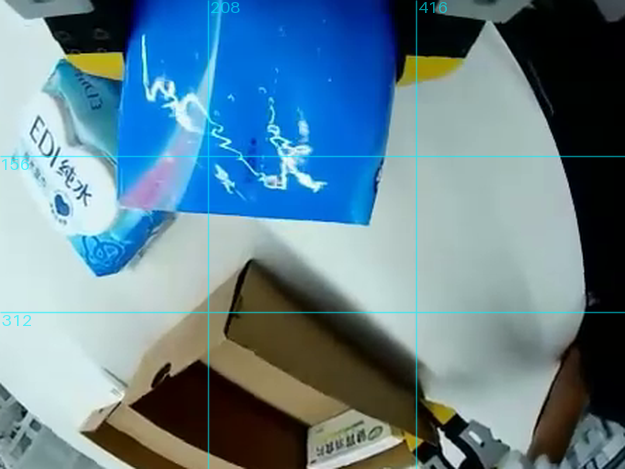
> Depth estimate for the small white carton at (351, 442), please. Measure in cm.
I'd estimate 27.7 centimetres.
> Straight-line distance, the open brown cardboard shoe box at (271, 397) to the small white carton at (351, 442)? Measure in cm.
About 10.9 centimetres, straight-line.
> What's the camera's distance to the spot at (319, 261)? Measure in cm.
23.8 centimetres, roughly.
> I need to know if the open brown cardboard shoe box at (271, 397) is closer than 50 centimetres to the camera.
yep
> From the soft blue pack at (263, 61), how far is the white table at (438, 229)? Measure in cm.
Straight line: 20.7 centimetres.
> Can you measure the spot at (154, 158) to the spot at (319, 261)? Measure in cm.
That's roughly 17.7 centimetres.
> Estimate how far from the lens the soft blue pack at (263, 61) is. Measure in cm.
6.6 centimetres or so.
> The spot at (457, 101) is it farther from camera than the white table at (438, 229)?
nope
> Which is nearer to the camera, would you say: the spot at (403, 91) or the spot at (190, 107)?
Going with the spot at (190, 107).
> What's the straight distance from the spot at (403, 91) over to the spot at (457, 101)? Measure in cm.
That's roughly 4.6 centimetres.
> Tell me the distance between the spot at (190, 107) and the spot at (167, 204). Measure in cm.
It comes to 3.0 centimetres.
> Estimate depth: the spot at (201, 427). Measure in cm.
The spot at (201, 427) sits about 23.0 centimetres away.
